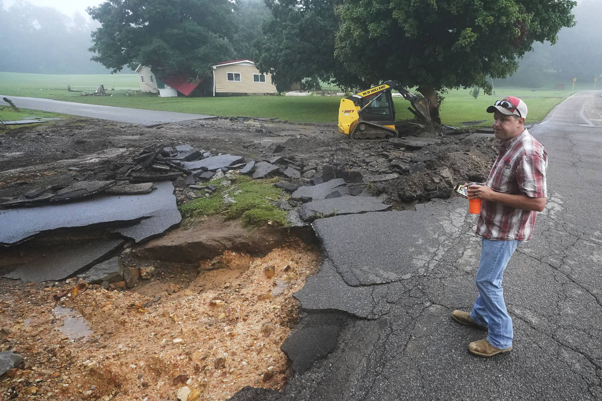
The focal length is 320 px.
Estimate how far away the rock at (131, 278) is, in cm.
469.9
